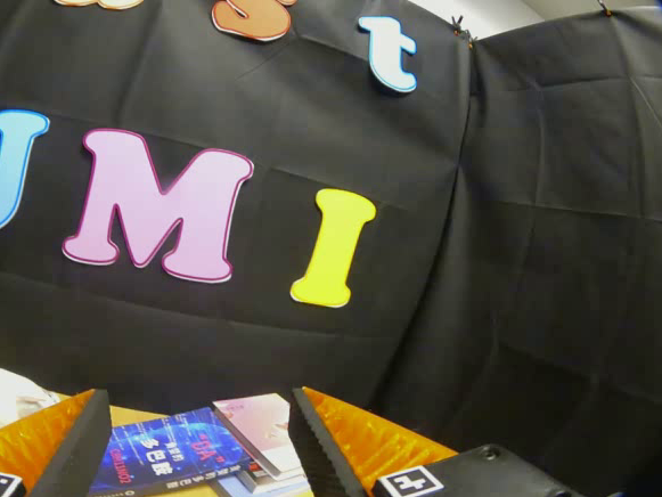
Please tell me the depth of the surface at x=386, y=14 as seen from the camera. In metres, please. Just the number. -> 0.879
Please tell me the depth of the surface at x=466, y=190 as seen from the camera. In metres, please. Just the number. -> 1.004
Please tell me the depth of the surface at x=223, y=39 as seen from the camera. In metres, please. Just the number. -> 0.691
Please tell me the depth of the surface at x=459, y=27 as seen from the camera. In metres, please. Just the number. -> 1.002
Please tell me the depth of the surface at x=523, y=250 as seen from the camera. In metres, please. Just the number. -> 0.850
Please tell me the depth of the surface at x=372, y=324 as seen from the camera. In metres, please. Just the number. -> 0.947
